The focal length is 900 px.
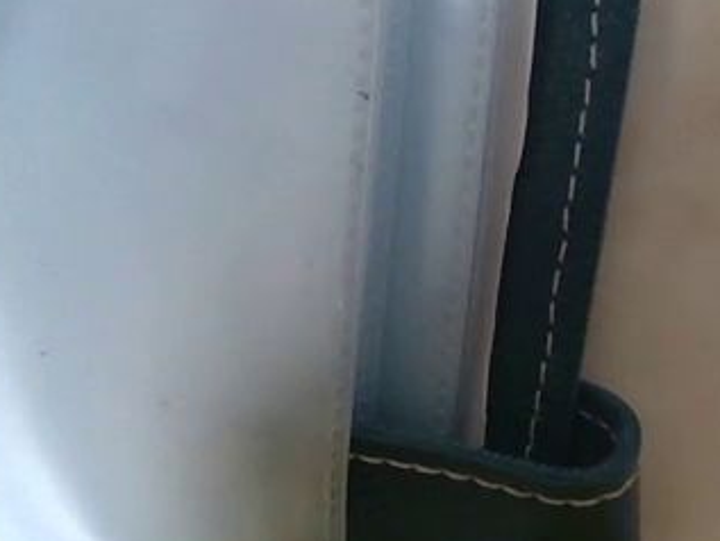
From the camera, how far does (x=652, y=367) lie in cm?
8.7

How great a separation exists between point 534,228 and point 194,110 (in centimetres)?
3.4

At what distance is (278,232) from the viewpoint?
84mm

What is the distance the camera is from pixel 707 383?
8.6 centimetres

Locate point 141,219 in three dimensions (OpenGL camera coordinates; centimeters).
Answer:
(-2.1, 0.5, -8.8)

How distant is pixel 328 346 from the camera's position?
0.275ft

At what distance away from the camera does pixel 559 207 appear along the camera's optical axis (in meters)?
0.08

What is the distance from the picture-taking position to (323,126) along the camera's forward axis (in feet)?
0.27

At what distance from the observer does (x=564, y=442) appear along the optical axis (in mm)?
87

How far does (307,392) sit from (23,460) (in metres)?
0.04

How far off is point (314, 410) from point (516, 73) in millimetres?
36

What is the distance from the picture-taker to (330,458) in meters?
0.09

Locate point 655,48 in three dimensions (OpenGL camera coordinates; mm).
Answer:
(28, 21, -83)

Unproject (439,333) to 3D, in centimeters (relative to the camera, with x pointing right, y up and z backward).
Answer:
(0.8, -0.6, -8.5)

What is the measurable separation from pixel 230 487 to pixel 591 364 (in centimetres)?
3.8

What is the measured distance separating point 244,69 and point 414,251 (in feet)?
0.07

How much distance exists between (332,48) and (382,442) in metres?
0.04

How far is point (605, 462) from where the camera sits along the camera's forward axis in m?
0.08
